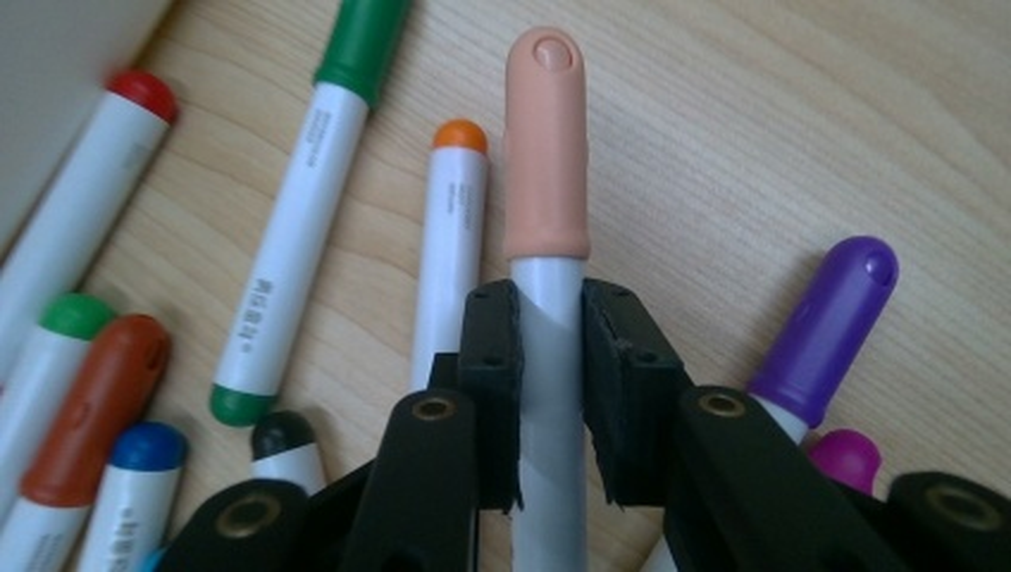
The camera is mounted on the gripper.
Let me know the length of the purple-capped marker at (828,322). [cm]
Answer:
4.5 cm
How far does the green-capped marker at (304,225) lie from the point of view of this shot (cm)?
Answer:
13.0 cm
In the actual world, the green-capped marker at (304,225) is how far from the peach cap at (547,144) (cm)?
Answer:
6.9 cm
